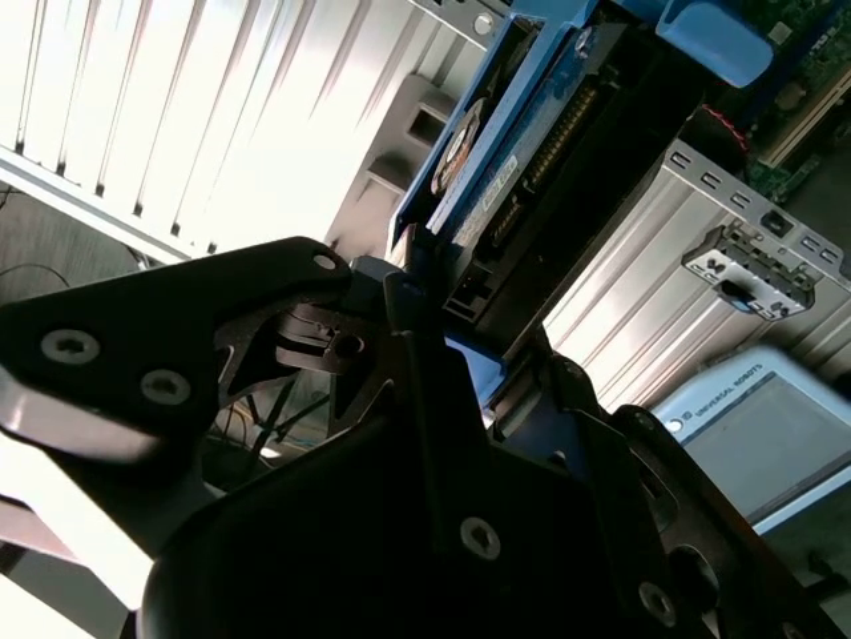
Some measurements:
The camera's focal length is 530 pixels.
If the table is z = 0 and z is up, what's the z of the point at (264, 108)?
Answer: 0.0 cm
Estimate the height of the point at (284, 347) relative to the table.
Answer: 39.0 cm
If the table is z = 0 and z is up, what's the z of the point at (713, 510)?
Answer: 39.9 cm
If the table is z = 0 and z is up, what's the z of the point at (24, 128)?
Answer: 0.0 cm
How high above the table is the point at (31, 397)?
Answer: 43.2 cm
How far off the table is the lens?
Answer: 47.7 cm
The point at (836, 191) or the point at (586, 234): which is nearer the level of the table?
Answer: the point at (836, 191)
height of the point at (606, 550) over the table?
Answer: 42.3 cm
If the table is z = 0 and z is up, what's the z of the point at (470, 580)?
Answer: 43.6 cm
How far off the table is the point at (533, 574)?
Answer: 43.1 cm
